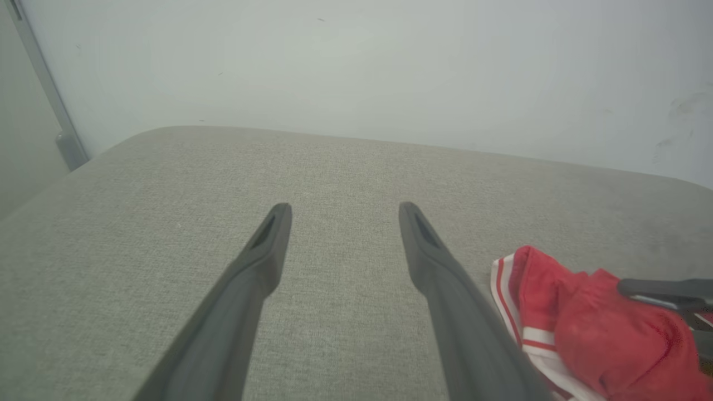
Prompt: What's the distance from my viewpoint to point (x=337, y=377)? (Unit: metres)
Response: approximately 0.168 m

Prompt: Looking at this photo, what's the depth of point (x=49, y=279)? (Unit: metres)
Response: approximately 0.201 m

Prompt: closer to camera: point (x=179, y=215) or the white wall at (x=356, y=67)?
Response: point (x=179, y=215)

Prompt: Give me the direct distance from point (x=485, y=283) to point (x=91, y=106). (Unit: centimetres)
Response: approximately 89.7 cm

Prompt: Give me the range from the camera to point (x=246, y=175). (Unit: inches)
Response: approximately 13.1 in

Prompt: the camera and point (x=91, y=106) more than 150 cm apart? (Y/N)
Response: N

